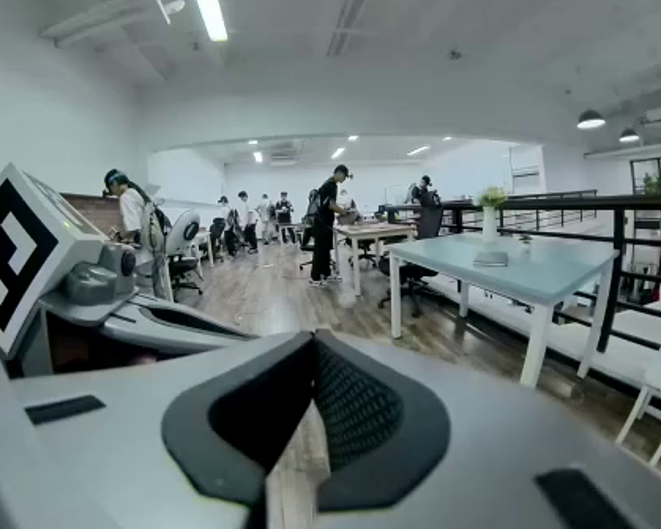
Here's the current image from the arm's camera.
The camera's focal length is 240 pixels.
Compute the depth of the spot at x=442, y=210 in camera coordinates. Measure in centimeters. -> around 205.8 centimeters
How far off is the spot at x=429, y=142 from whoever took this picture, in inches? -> around 201.3 inches
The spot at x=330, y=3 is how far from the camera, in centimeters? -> around 165.8 centimeters
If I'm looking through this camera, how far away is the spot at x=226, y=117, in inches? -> around 105.6 inches
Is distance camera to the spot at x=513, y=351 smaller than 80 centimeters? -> nope
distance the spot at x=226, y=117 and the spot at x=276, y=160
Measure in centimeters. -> around 270.8 centimeters
